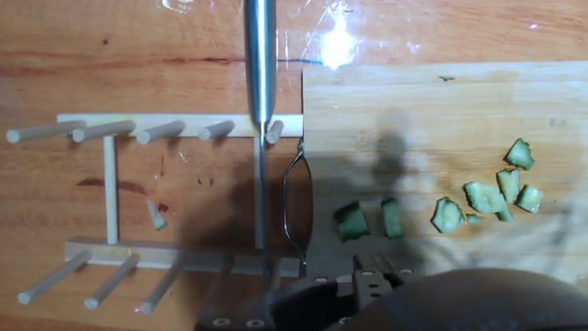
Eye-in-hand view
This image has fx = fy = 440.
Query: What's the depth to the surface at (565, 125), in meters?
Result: around 0.377 meters
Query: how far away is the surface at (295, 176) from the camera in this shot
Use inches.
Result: around 15.8 inches
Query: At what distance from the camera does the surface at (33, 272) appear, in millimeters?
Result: around 422 millimeters
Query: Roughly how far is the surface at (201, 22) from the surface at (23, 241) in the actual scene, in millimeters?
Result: around 263 millimeters
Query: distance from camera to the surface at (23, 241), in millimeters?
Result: around 418 millimeters
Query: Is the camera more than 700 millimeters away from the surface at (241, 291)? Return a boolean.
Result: false
